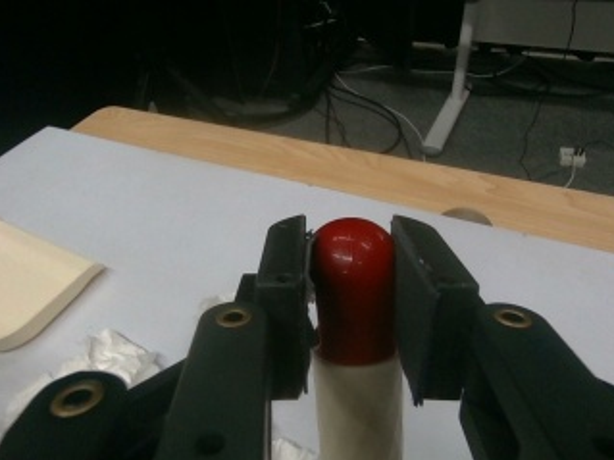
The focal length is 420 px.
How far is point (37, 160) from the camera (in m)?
0.510
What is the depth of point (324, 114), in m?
1.727
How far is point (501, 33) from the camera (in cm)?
144.1
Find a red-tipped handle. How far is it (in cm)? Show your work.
Pixel: (351, 253)
Opposite edges: (352, 218), (352, 364)
Size in the image = 364 − 218 = 146 px
Actual size ≈ 3.3 cm
Depth = focal length × actual size / size in the image = 420 × 3.3 / 146 = 9.5 cm
